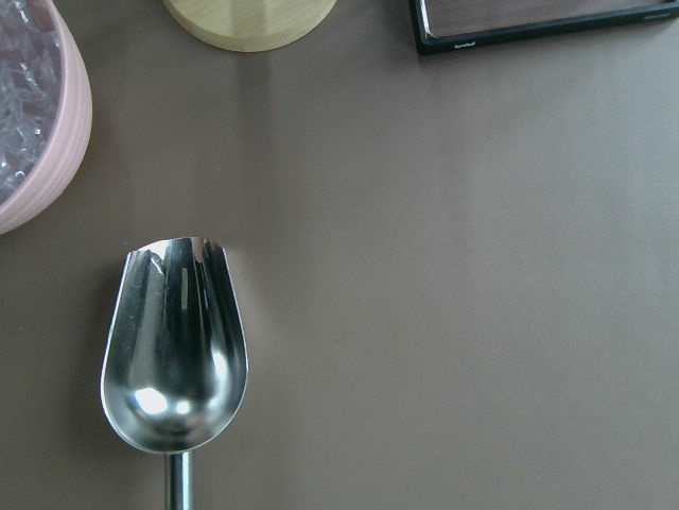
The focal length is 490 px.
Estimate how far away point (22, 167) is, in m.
0.311
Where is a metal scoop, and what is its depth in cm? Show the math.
Pixel: (175, 360)
Edges: (160, 452), (199, 238)
Span in the image = sqrt((199 - 160)^2 + (452 - 238)^2) = 218 px
Physical span: about 14.7 cm
Distance from the camera = focal length * physical span / span in the image = 490 * 14.7 / 218 = 33.0 cm
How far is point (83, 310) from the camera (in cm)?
36.4
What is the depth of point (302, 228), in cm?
36.7
